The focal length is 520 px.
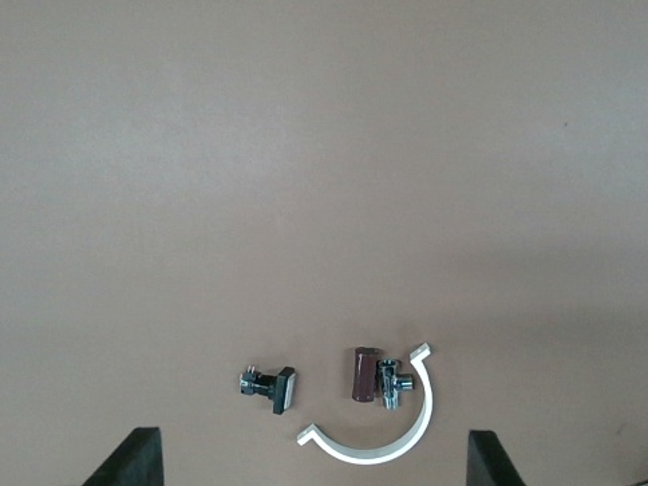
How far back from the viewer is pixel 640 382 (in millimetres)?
613

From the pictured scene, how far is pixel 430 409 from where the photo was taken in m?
0.611

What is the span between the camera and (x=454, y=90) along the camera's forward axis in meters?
0.595

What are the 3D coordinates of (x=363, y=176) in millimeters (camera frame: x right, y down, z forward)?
(47, -78, 611)

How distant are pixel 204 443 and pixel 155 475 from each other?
55.5 cm

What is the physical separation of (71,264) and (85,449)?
24.0cm

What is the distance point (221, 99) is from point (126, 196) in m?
0.162

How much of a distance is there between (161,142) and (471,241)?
1.263ft

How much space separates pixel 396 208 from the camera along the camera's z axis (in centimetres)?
61.2

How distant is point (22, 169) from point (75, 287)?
153mm

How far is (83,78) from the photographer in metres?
0.621

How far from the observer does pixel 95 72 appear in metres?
0.620

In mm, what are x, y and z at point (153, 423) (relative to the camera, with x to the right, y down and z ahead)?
(-216, 230, 659)

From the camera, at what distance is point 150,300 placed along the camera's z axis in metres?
0.643

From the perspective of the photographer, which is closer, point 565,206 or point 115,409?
point 565,206

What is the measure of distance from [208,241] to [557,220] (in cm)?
41.7

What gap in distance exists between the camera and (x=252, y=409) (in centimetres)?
64.9

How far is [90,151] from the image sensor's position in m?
0.630

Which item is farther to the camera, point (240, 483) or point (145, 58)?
point (240, 483)

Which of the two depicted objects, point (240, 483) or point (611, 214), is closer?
point (611, 214)

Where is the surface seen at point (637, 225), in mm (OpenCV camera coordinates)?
(372, -21, 595)
